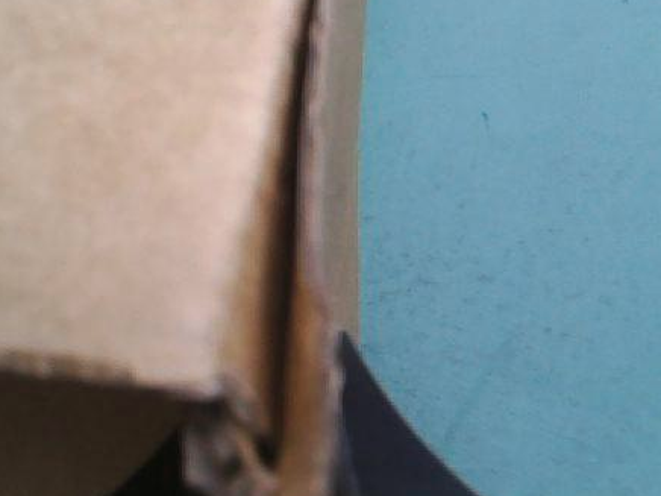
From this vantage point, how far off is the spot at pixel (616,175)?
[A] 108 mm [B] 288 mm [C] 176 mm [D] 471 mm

B

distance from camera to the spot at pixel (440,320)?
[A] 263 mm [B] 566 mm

A

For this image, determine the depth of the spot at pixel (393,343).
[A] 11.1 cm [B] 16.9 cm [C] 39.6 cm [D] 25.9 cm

D

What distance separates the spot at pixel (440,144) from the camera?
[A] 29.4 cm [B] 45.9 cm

A

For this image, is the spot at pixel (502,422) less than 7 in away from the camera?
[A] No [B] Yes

A

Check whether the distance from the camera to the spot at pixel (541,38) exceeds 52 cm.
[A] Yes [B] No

B

